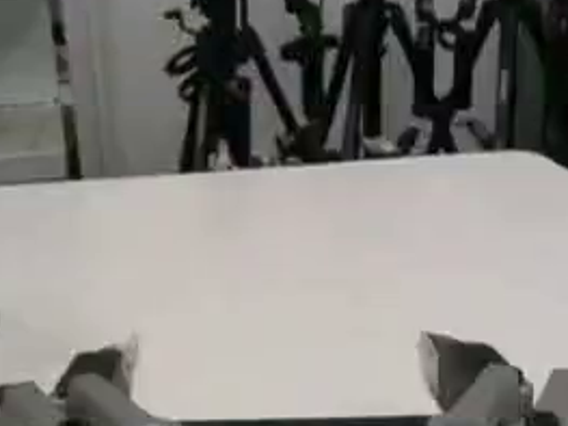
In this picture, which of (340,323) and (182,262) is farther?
(182,262)

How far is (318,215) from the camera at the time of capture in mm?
579

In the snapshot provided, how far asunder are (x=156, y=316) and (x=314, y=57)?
0.85 meters

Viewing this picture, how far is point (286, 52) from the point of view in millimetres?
1163

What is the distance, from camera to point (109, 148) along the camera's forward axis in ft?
5.25

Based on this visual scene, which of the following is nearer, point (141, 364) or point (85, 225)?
point (141, 364)

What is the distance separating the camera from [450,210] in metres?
0.58

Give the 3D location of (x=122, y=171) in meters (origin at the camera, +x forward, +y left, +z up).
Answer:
(1.623, 0.371, 0.094)

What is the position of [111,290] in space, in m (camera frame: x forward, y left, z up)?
(0.459, 0.112, -0.050)

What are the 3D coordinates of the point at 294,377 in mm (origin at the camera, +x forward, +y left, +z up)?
(359, -5, -82)

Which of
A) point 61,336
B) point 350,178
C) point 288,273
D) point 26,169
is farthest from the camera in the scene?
point 26,169

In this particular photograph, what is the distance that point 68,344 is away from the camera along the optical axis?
15.48 inches

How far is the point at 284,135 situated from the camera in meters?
1.26

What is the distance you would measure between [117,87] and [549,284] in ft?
4.22

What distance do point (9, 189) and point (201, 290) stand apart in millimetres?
310

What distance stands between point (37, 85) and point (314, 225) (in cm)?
98.3

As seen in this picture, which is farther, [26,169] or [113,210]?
[26,169]

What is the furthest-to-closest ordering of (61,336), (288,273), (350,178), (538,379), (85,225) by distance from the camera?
(350,178)
(85,225)
(288,273)
(61,336)
(538,379)

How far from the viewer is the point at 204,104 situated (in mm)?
1163

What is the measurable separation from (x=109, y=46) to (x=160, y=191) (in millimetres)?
992

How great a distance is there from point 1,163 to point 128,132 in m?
0.59

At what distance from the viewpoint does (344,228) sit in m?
0.55

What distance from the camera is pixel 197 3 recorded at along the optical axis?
46.26 inches
